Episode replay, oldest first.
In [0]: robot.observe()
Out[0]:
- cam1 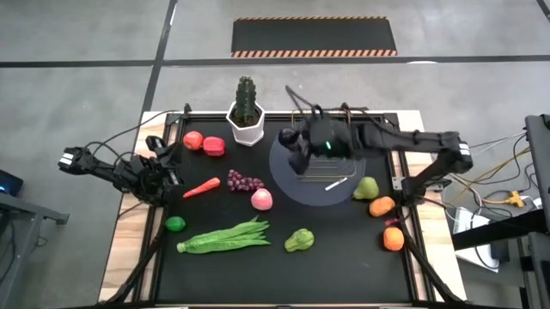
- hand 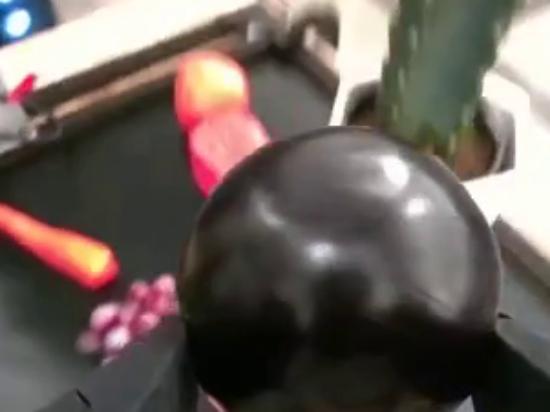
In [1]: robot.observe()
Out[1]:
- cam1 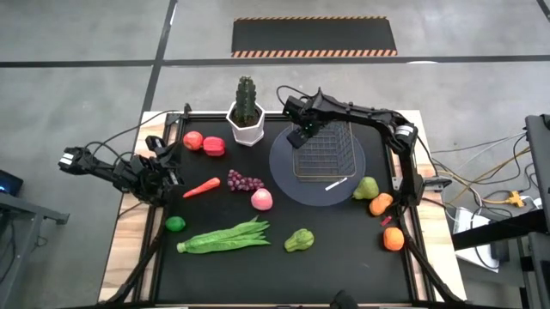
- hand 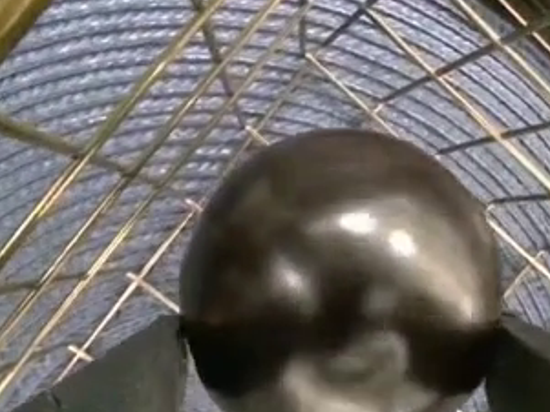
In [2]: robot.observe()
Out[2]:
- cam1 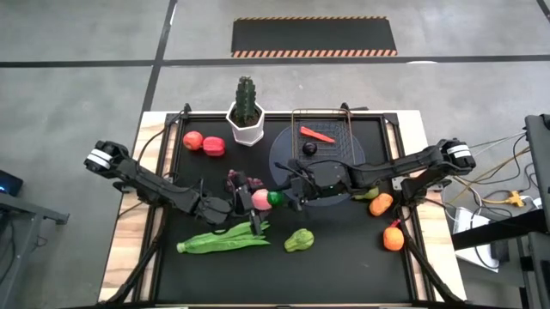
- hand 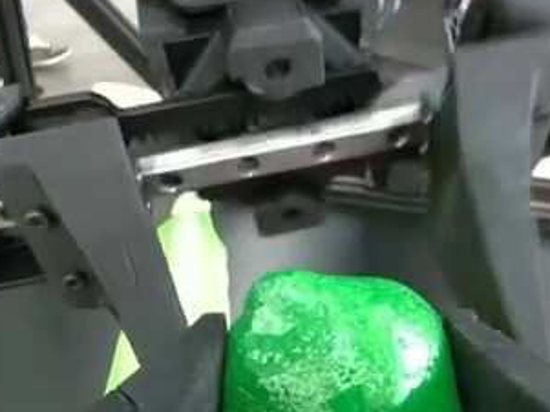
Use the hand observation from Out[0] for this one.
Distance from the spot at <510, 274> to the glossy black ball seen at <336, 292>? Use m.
I'd say 0.425 m.
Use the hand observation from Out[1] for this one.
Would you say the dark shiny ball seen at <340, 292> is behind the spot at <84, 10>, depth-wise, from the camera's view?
no
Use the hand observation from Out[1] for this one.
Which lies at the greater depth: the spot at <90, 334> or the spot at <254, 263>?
The spot at <90, 334> is deeper.
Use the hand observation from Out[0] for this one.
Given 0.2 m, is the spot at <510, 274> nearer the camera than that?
no
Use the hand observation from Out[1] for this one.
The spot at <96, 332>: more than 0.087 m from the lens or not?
yes
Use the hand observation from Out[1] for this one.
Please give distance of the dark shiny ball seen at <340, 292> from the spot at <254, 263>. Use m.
approx 0.014 m
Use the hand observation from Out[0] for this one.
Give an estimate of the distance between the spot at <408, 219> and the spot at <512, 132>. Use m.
I'd say 0.331 m.
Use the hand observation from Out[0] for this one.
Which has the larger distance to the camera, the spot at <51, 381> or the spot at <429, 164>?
The spot at <51, 381> is the farther one.
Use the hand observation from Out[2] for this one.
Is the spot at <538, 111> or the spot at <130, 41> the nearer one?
Looks like the spot at <538, 111>.
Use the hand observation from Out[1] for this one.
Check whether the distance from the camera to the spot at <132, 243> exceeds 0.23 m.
no
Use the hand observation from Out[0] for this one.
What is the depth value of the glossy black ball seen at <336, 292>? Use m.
It's 0.085 m away.
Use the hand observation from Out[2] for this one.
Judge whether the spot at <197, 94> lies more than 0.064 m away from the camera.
yes
